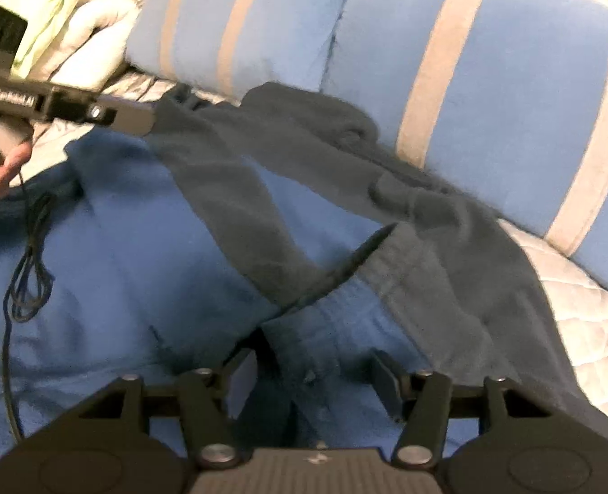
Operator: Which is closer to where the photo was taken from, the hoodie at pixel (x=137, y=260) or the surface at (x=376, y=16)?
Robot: The hoodie at pixel (x=137, y=260).
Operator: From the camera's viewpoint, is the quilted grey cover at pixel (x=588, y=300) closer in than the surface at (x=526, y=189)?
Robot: Yep.
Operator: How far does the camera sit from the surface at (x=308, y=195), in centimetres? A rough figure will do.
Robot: 31cm.
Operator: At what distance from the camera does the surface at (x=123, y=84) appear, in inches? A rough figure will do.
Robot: 27in.
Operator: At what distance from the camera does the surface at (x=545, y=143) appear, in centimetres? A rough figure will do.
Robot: 28cm.
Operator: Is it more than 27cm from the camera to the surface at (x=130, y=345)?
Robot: Nope.
